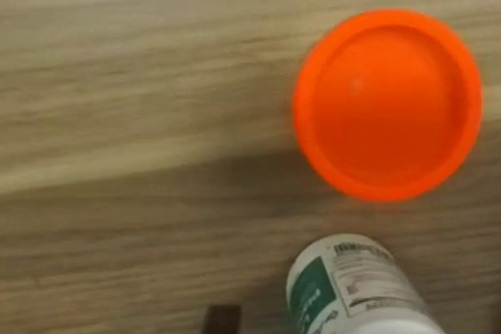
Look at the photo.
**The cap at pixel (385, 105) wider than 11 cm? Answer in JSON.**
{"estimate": false}

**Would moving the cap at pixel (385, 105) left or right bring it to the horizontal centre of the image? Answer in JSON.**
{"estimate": "left"}

